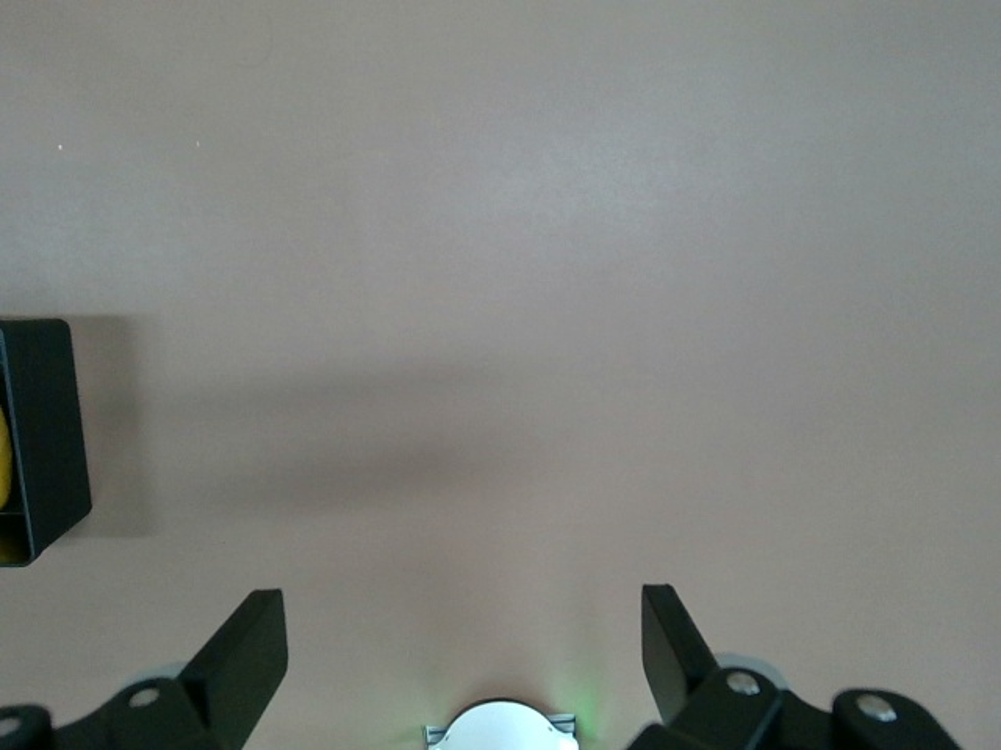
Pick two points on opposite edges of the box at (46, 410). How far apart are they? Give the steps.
Physical size ≈ 22.6 cm
Edges: (46, 319), (46, 549)
Apparent size = 549 - 319 = 230 px
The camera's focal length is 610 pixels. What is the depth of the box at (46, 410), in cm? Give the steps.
Depth = focal length × physical size / apparent size = 610 × 22.6 / 230 = 59.9 cm
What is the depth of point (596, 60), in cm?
60.0
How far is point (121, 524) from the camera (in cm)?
68.7
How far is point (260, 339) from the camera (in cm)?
64.9
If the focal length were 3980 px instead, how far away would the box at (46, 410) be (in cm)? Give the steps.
Depth = focal length × physical size / apparent size = 3980 × 22.6 / 230 = 391.1 cm
